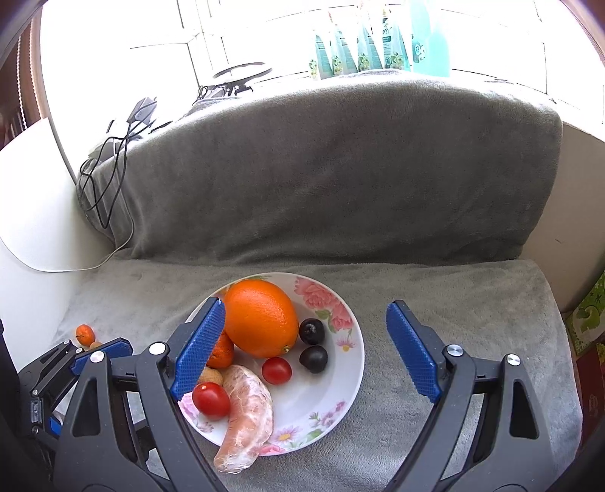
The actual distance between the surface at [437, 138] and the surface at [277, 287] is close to 19.7 centimeters.
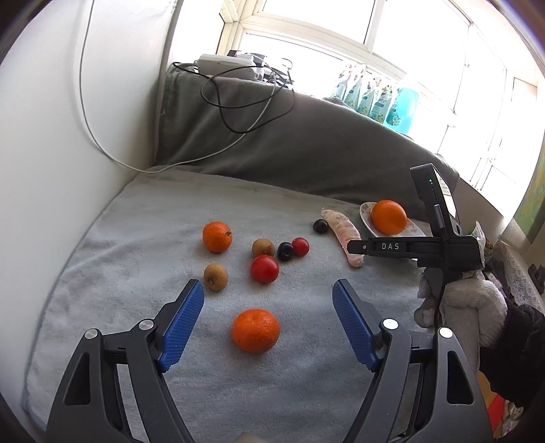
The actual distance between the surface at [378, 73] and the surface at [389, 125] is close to 49.5 centimeters.
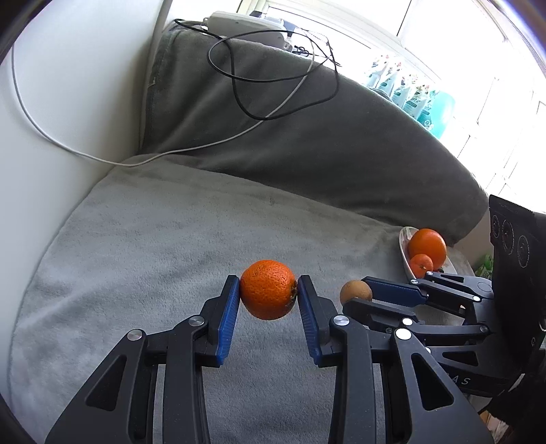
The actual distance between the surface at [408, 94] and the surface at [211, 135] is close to 71.9 centimeters.
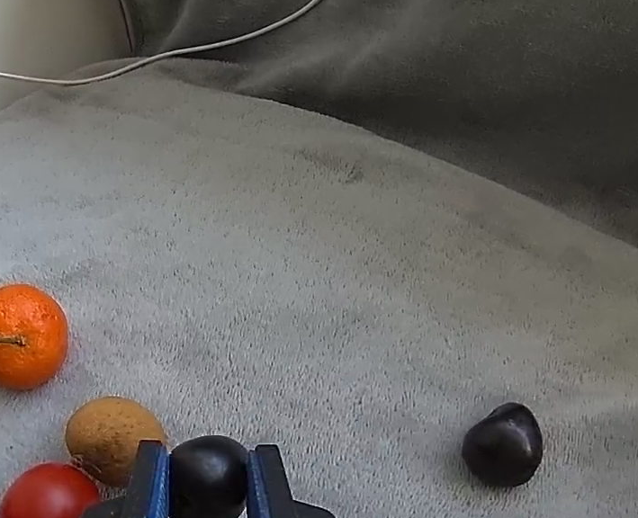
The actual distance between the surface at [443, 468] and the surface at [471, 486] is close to 1.1 centimeters.
